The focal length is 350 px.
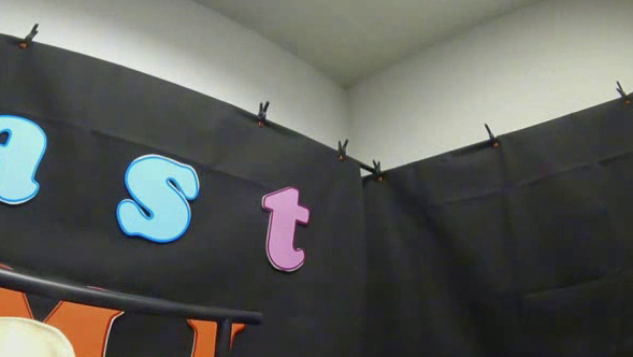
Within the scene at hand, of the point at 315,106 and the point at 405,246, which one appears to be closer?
the point at 405,246

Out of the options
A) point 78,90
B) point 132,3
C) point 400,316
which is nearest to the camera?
point 78,90

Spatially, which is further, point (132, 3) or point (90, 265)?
point (132, 3)

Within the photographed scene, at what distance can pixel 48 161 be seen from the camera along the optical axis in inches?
24.75

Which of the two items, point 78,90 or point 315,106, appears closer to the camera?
point 78,90

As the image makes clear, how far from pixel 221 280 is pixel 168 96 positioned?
0.660 m

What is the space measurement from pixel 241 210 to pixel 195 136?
0.950ft

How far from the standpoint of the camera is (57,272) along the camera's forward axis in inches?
21.01

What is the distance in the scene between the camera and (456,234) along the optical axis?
3.737 feet

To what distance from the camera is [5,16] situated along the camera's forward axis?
1008 mm

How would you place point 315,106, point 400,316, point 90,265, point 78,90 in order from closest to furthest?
1. point 90,265
2. point 78,90
3. point 400,316
4. point 315,106

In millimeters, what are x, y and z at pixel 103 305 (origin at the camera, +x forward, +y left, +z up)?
(237, 180, -127)

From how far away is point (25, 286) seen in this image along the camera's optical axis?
0.181 m

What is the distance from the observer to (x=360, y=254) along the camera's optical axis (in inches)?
49.15

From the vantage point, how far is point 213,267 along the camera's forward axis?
0.803m

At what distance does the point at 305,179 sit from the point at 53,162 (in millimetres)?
811

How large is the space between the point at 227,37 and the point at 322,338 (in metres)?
2.137

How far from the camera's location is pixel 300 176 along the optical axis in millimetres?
1192

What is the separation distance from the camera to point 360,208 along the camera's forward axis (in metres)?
1.361

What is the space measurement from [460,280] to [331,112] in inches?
73.44

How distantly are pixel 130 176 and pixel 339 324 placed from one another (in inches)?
32.40

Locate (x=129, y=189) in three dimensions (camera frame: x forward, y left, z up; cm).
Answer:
(74.0, 44.8, -2.5)

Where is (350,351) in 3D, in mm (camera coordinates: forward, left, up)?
(1036, -156, -647)
